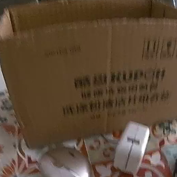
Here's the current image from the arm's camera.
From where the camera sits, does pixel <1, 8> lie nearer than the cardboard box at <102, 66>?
no
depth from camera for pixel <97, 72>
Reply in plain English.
Pixel <97, 72> sits about 211 millimetres away.
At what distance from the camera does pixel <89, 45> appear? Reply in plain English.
Its depth is about 191 millimetres.
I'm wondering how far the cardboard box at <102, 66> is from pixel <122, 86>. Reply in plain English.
Looks like 37 millimetres.
